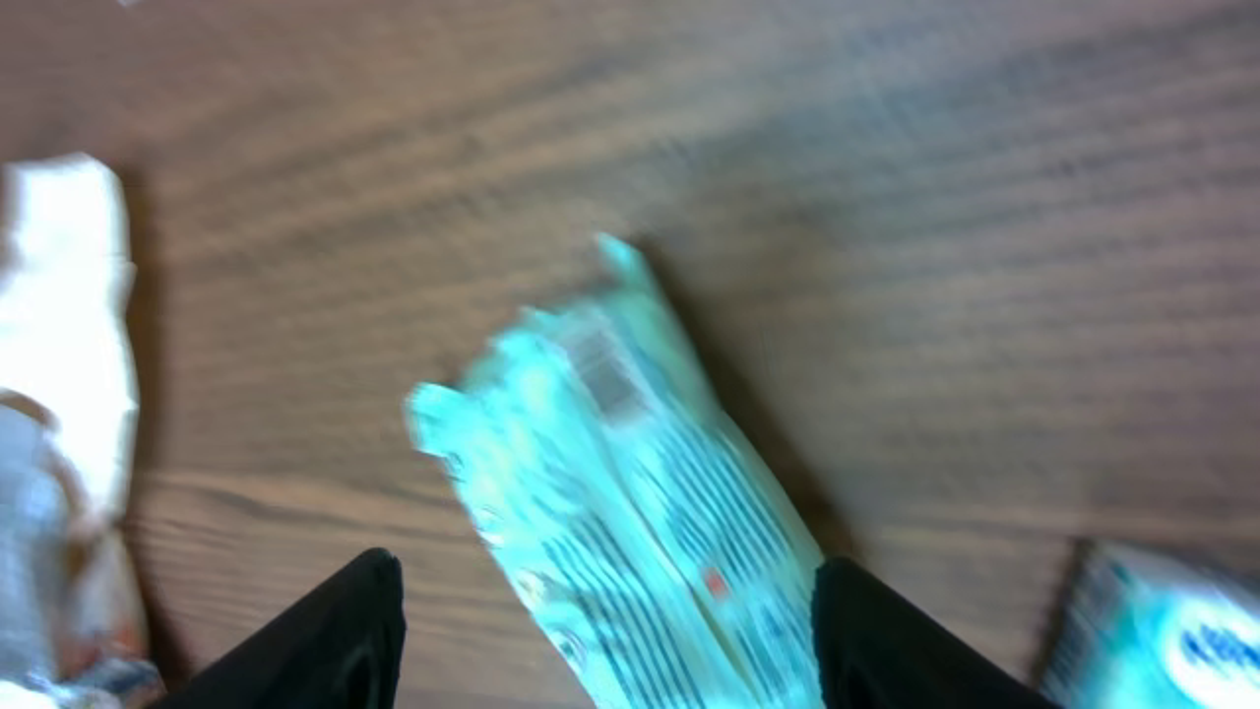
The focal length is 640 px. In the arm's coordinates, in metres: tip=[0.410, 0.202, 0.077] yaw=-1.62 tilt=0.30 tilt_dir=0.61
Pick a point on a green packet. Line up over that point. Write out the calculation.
Green packet: pixel (644, 534)
Spot straight below the gripper: (667, 466)
Offset right in the picture ≈ -0.005 m
Offset up in the picture ≈ -0.016 m
Picture right, in the arm's axes = (cos(yaw), sin(yaw)) = (cos(-1.62), sin(-1.62)) = (-0.049, -0.999)
Picture up, in the arm's axes = (-sin(yaw), cos(yaw)) = (0.999, -0.049)
Move = offset right × picture right + offset up × picture up = -0.005 × (-0.049, -0.999) + (-0.016) × (0.999, -0.049) = (-0.016, 0.006) m
New position = tip + move = (0.410, 0.202) + (-0.016, 0.006) = (0.394, 0.208) m
Length of the move = √((-0.016)² + 0.006²) = 0.017 m
Lined up before moving (within 0.02 m)? 0.017 < 0.02, so yes
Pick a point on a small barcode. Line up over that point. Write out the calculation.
Small barcode: pixel (597, 357)
Spot straight below the gripper: (667, 466)
Offset right in the picture ≈ -0.017 m
Offset up in the picture ≈ 0.023 m
Picture right, in the arm's axes = (cos(yaw), sin(yaw)) = (cos(-1.62), sin(-1.62)) = (-0.049, -0.999)
Picture up, in the arm's axes = (-sin(yaw), cos(yaw)) = (0.999, -0.049)
Move = offset right × picture right + offset up × picture up = -0.017 × (-0.049, -0.999) + 0.023 × (0.999, -0.049) = (0.024, 0.016) m
New position = tip + move = (0.410, 0.202) + (0.024, 0.016) = (0.434, 0.218) m
Length of the move = √(0.024² + 0.016²) = 0.029 m
Lined up before moving (within 0.02 m)? 0.029 ≥ 0.02, so no
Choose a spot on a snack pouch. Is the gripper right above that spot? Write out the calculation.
Snack pouch: pixel (1156, 648)
Spot straight below the gripper: (667, 466)
Offset right in the picture ≈ 0.111 m
Offset up in the picture ≈ -0.042 m
Picture right, in the arm's axes = (cos(yaw), sin(yaw)) = (cos(-1.62), sin(-1.62)) = (-0.049, -0.999)
Picture up, in the arm's axes = (-sin(yaw), cos(yaw)) = (0.999, -0.049)
Move = offset right × picture right + offset up × picture up = 0.111 × (-0.049, -0.999) + (-0.042) × (0.999, -0.049) = (-0.047, -0.109) m
New position = tip + move = (0.410, 0.202) + (-0.047, -0.109) = (0.363, 0.093) m
Length of the move = √((-0.047)² + (-0.109)²) = 0.119 m
Lined up (within 0.02 m)? 0.119 ≥ 0.02, so no
